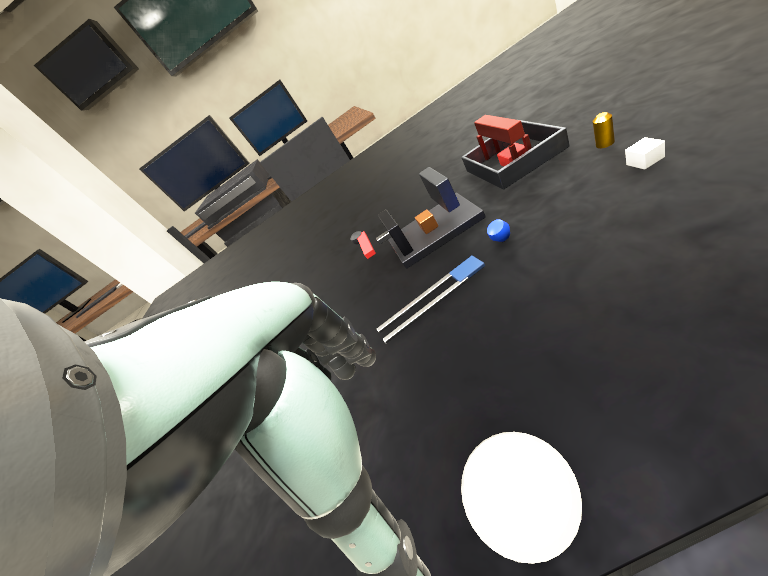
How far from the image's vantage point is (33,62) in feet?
11.77

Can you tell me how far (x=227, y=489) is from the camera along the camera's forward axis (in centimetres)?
48.1

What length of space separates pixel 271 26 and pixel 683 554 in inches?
205.27

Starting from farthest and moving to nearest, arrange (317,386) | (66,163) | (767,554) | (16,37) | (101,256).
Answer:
(16,37) > (101,256) > (66,163) > (767,554) > (317,386)

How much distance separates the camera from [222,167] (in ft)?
9.86

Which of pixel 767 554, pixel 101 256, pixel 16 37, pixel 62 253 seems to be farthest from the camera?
pixel 62 253

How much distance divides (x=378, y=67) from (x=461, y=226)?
474.5cm

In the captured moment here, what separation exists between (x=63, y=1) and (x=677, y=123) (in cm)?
554.4

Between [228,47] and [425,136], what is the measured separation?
4.20 metres

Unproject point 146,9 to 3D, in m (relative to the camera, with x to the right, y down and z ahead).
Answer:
(-2.501, -2.933, 3.403)

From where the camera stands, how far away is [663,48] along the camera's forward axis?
0.70m

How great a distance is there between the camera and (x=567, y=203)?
0.53 metres

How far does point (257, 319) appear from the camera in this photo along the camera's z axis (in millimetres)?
90

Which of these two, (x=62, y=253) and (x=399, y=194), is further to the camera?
(x=62, y=253)

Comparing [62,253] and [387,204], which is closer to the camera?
[387,204]

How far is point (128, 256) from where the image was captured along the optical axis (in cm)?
185.7

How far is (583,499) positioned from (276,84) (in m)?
3.35

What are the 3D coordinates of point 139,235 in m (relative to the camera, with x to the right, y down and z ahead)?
(-1.392, -0.299, 1.840)

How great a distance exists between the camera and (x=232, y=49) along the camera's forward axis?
3.93 metres

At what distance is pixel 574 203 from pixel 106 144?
5.53m

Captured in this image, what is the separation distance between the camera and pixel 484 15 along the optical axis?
14.296 ft

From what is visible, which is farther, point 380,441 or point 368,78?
point 368,78

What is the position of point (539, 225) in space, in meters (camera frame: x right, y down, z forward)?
(0.252, -0.101, 0.523)
